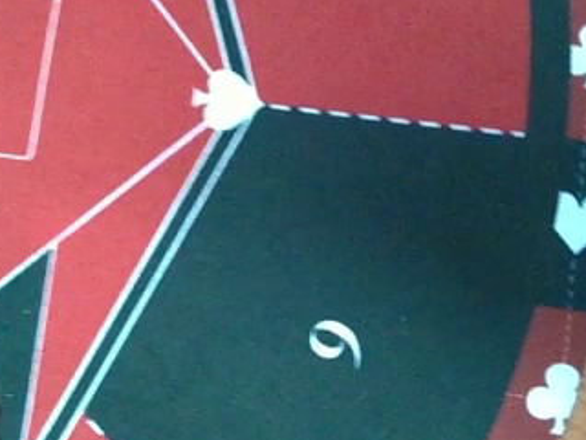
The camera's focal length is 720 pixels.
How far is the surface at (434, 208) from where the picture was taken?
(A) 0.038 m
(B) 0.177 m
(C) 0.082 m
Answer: (B)
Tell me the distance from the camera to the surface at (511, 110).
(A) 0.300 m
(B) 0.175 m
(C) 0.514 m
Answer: (B)
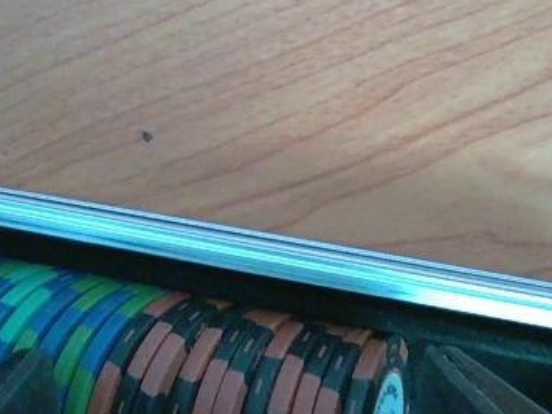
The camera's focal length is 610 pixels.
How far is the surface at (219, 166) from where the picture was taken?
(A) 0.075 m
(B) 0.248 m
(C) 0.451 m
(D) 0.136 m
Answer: (D)
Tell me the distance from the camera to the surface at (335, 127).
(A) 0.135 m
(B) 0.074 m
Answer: (A)
